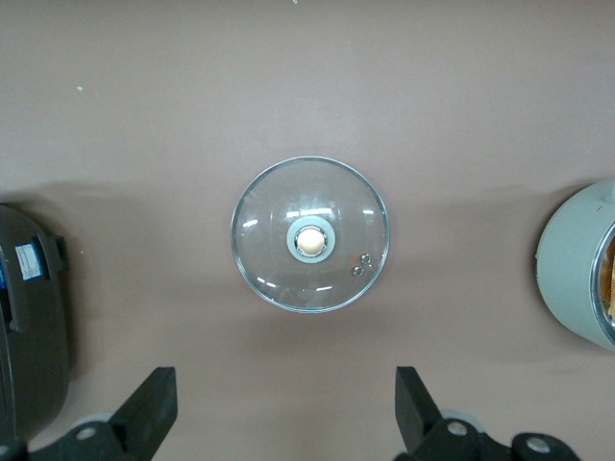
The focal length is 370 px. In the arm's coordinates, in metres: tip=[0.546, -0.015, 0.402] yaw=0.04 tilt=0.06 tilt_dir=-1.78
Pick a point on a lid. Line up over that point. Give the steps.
Lid: pixel (310, 230)
Going straight down, the gripper lands at: (306, 244)
Error right in the picture: about 0.006 m
Error up in the picture: about 0.018 m
Picture right, in the arm's axes = (cos(yaw), sin(yaw)) = (cos(0.04), sin(0.04)) = (0.999, 0.040)
Picture up, in the arm's axes = (-sin(yaw), cos(yaw)) = (-0.040, 0.999)
Move = error right * picture right + error up * picture up = 0.006 * (0.999, 0.040) + 0.018 * (-0.040, 0.999) = (0.005, 0.018) m
Goal = tip + move = (0.546, -0.015) + (0.005, 0.018) = (0.551, 0.003) m
Length of the move = sqrt(0.005^2 + 0.018^2) = 0.019 m
Lined up already (within 0.02 m)? 0.019 < 0.02, so yes
